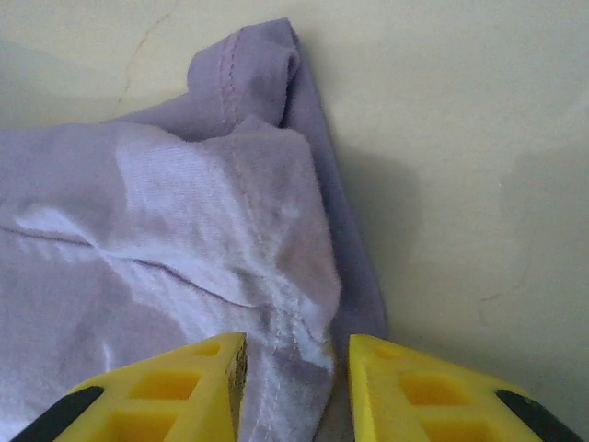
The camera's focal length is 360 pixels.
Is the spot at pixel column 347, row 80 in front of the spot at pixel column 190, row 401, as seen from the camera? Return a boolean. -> False
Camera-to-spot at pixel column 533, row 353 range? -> ~0.083 m.
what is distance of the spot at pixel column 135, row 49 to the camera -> ~0.164 m.
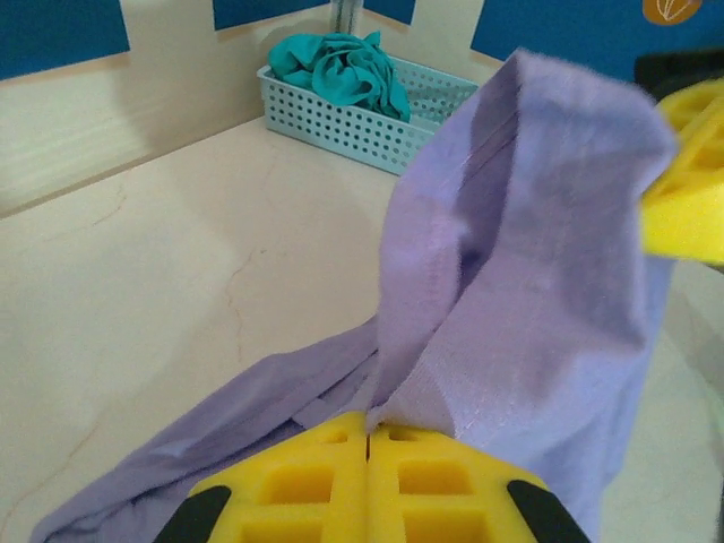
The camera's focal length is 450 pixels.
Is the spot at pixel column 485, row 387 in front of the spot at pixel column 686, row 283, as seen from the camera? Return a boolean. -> True
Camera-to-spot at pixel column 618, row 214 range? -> ~0.122 m.
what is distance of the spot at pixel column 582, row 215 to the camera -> ~0.125 m.
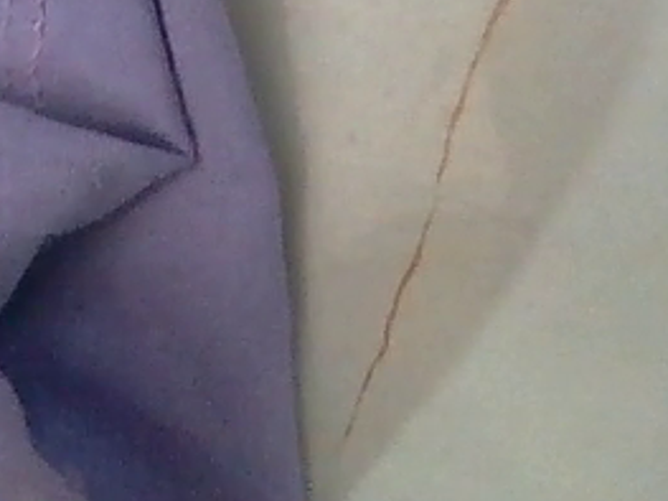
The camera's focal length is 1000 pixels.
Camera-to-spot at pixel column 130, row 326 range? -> ~0.127 m.
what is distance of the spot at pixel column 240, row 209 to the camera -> ~0.124 m.
